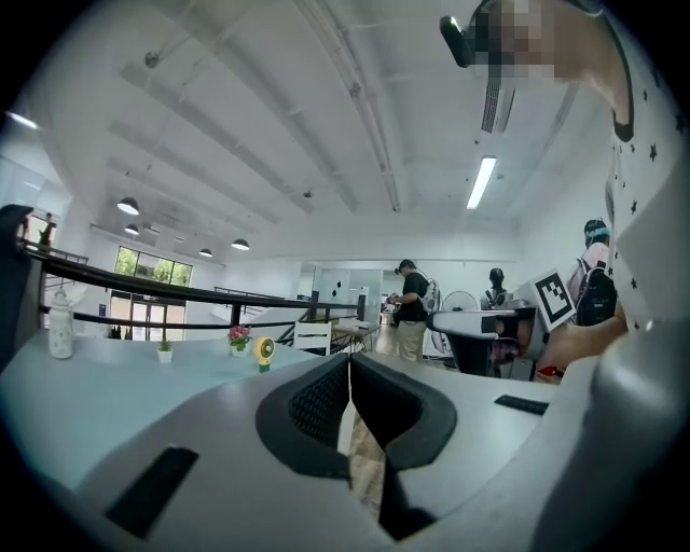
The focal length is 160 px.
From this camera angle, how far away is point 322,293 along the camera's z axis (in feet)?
20.271

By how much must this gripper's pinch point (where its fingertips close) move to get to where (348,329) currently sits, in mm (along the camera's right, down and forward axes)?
(31, 622, 1789)

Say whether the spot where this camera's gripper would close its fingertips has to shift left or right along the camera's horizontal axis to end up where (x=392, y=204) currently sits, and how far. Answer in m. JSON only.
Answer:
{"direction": "right", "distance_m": 1.084}

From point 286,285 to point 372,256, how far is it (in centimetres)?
280.9

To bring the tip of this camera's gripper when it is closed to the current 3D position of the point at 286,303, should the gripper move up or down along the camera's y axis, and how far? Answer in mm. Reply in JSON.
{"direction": "down", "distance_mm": 242}

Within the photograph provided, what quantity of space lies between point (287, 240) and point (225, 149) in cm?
326.4

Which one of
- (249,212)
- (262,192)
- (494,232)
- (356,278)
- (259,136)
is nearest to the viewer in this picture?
(259,136)

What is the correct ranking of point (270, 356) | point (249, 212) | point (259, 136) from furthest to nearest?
point (249, 212) > point (259, 136) > point (270, 356)

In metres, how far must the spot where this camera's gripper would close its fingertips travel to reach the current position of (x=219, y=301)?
1.184

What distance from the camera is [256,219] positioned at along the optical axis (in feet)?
16.170

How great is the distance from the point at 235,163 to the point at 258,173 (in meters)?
0.575

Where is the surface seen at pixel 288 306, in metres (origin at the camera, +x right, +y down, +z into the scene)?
(-0.574, 0.335, 1.568)

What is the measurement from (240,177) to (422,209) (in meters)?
4.515

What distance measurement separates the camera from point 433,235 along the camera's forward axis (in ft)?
11.484

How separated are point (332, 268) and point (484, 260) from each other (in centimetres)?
487.1

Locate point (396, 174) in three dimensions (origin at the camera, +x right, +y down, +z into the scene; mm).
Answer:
(928, -1825, 2644)

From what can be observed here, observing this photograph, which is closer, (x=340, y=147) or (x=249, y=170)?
(x=340, y=147)

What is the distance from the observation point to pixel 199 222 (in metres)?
4.367

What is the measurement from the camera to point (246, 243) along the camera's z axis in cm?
422.5

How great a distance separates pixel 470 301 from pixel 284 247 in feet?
17.511

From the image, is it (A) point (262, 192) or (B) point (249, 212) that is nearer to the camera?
(A) point (262, 192)

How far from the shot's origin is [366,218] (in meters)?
4.311

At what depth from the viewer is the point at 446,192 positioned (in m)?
2.943

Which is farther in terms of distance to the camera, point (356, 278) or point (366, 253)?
point (356, 278)

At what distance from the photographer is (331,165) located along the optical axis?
2.905m

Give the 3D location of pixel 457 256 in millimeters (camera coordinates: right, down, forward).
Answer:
(2489, -388, 3192)

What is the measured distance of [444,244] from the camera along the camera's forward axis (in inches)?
132.34
